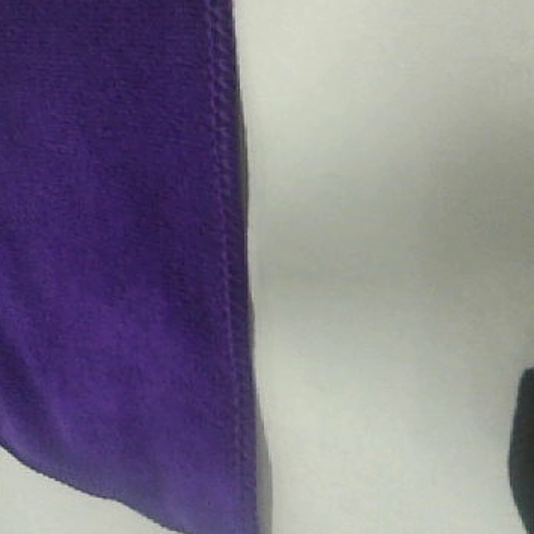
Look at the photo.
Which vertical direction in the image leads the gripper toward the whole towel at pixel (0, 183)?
up

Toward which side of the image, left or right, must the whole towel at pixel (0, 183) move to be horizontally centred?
right

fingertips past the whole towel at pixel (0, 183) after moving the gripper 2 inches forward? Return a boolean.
false

